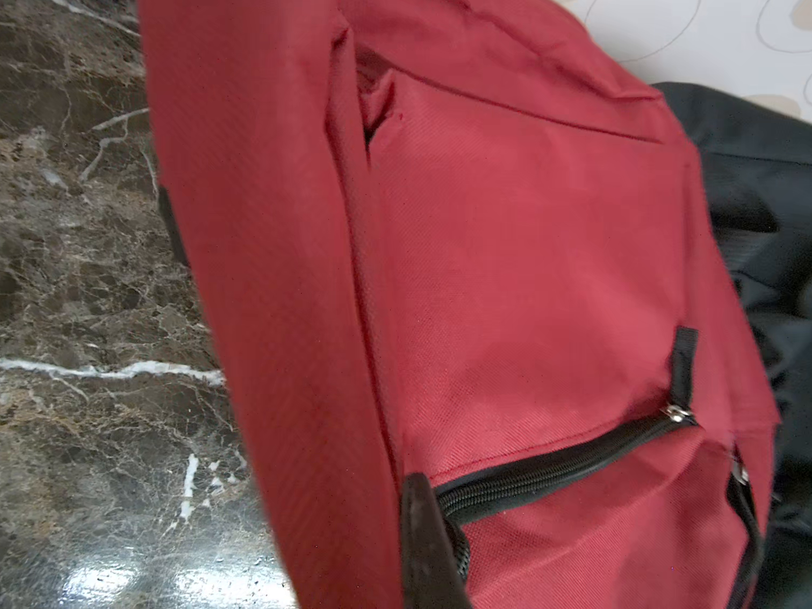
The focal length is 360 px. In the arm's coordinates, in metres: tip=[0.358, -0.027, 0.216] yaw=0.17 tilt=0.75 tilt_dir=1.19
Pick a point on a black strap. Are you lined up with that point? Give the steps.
Black strap: pixel (685, 341)
Spot straight below the gripper: (275, 394)
Gap right in the image ≈ 0.199 m
Gap up in the image ≈ 0.037 m
Image right, in the arm's axes = (cos(yaw), sin(yaw)) = (cos(0.17), sin(0.17)) = (0.986, 0.169)
Image up, in the arm's axes = (-sin(yaw), cos(yaw)) = (-0.169, 0.986)
Move = gap right × image right + gap up × image up = 0.199 × (0.986, 0.169) + 0.037 × (-0.169, 0.986) = (0.190, 0.070) m
New position = tip + move = (0.358, -0.027) + (0.190, 0.070) = (0.548, 0.043) m
Length of the move = √(0.190² + 0.070²) = 0.202 m
Lined up (within 0.02 m)? 0.202 ≥ 0.02, so no
